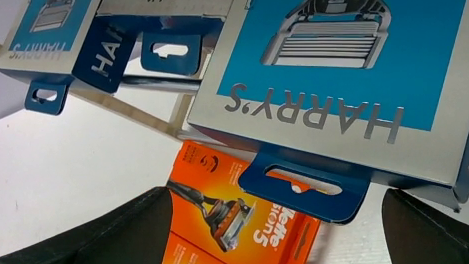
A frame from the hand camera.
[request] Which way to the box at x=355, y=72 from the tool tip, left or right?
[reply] right
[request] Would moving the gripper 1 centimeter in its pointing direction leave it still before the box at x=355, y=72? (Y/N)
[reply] Y
